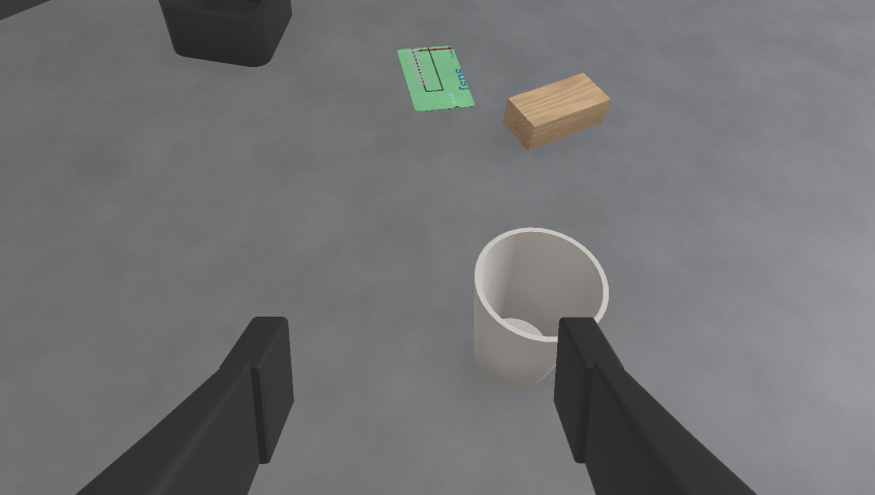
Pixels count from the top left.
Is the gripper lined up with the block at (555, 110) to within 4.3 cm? no
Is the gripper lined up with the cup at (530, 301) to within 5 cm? no
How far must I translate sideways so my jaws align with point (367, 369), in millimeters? Something like 39 mm to the left.
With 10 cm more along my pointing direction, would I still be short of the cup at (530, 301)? yes
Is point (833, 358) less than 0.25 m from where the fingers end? no
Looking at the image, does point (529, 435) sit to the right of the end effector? yes
